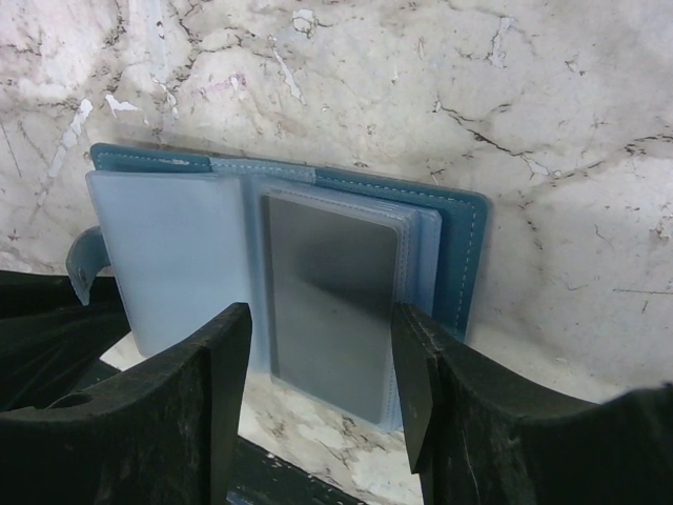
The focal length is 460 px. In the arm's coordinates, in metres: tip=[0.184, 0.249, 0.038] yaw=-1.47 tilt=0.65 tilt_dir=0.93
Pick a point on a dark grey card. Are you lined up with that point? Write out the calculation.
Dark grey card: at (331, 251)
Where the gripper would land if lowered vertically: (343, 292)
Error right in the image ≈ -0.005 m
Error up in the image ≈ 0.015 m
Image right, in the arm's axes = (cos(yaw), sin(yaw)) = (cos(-1.47), sin(-1.47)) = (0.101, -0.995)
Image up, in the arm's axes = (-sin(yaw), cos(yaw)) = (0.995, 0.101)
Move = error right × image right + error up × image up = -0.005 × (0.101, -0.995) + 0.015 × (0.995, 0.101) = (0.014, 0.006) m
New position = tip + move = (0.184, 0.249) + (0.014, 0.006) = (0.198, 0.255) m
Length of the move = √(0.014² + 0.006²) = 0.015 m
Lined up (within 0.02 m)? 0.015 < 0.02, so yes
